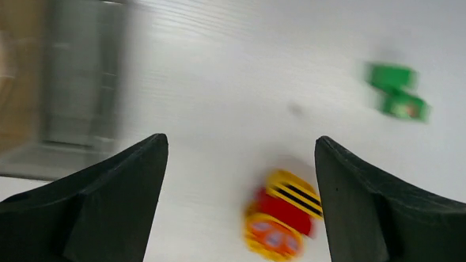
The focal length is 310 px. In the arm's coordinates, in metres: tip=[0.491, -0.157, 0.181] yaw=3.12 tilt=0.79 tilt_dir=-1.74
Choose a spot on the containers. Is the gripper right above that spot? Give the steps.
Containers: at (72, 94)
Spot straight below the gripper: (221, 108)
Gap right in the image ~ -0.138 m
Gap up in the image ~ 0.014 m
Image right, in the arm's axes = (cos(yaw), sin(yaw)) = (cos(3.12), sin(3.12)) = (-1.000, 0.022)
Image up, in the arm's axes = (-sin(yaw), cos(yaw)) = (-0.022, -1.000)
Move = gap right * image right + gap up * image up = -0.138 * (-1.000, 0.022) + 0.014 * (-0.022, -1.000) = (0.138, -0.017) m
Goal = tip + move = (0.491, -0.157) + (0.138, -0.017) = (0.629, -0.174) m
Distance to move = sqrt(0.138**2 + (-0.017)**2) = 0.139 m
Lined up (within 0.02 m)? 0.139 >= 0.02, so no
